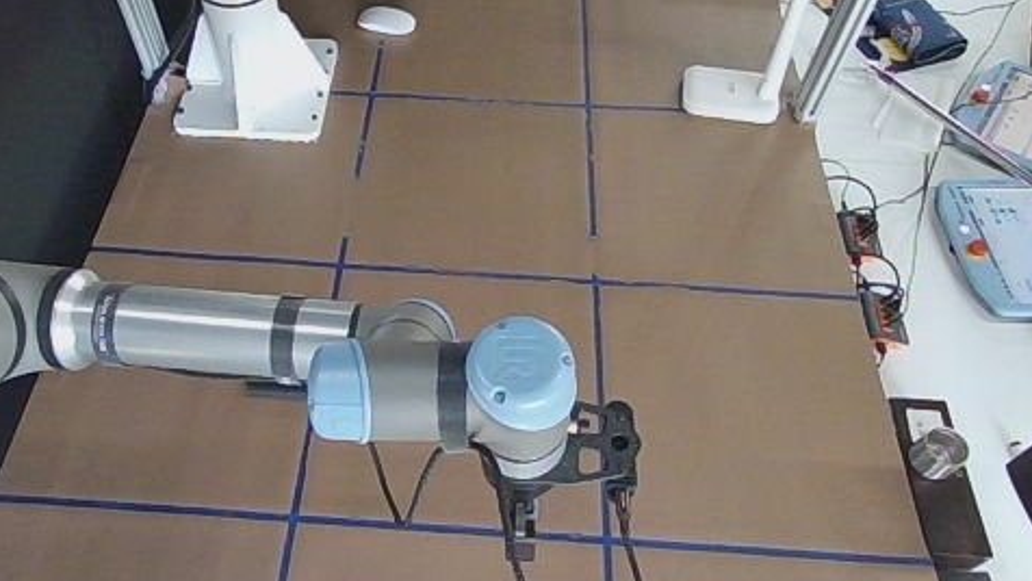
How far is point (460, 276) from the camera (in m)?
1.240
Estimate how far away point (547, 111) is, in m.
1.457
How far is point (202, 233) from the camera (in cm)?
129.3
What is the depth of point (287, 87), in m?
1.421
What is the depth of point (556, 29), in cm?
159.0
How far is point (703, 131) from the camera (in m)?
1.433
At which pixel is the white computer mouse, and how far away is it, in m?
(384, 20), 1.574 m
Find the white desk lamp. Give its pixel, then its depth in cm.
(714, 92), 145.2 cm
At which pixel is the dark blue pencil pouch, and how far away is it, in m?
(905, 27), 1.716 m
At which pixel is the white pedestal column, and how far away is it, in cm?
(252, 72), 138.1 cm
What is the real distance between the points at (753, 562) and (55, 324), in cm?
83.7
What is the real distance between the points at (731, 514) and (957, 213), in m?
0.789
